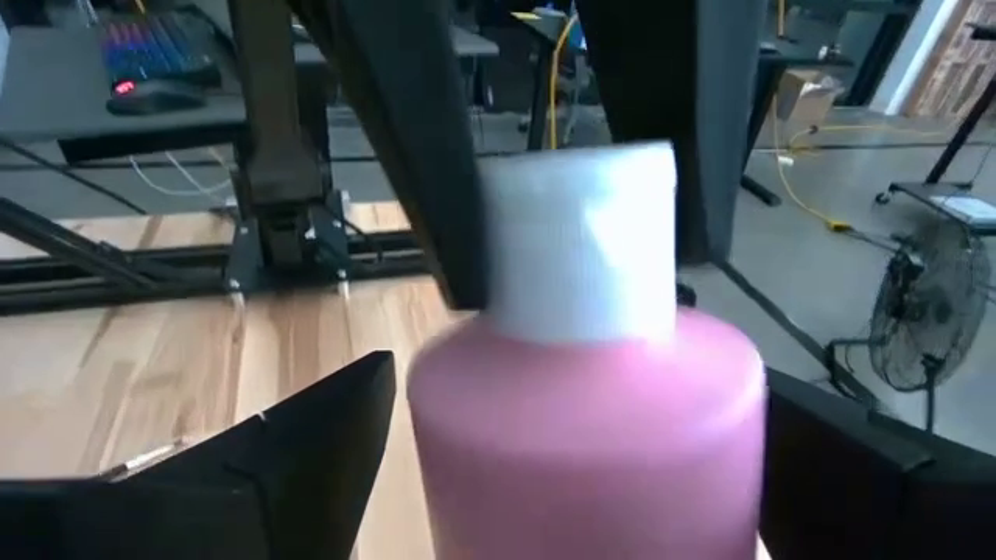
The tall pink bottle at [584, 420] lies roughly 5.2 centimetres from the fingertips.
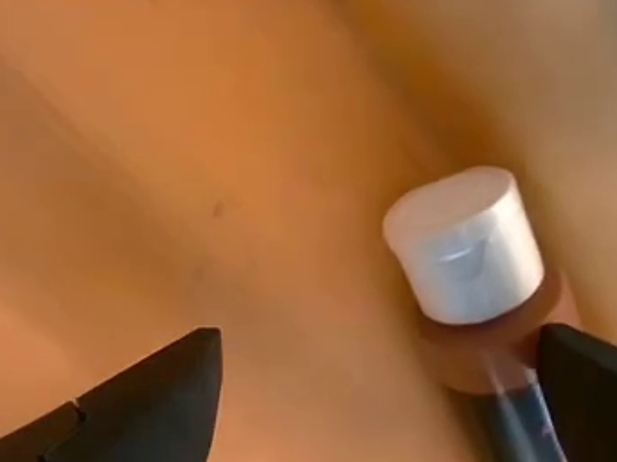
The pale cap at [472, 257] lies roughly 2.2 centimetres from the fingertips.
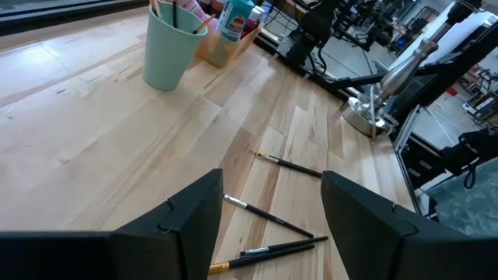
The cup lies roughly 29.5 centimetres from the fingertips.
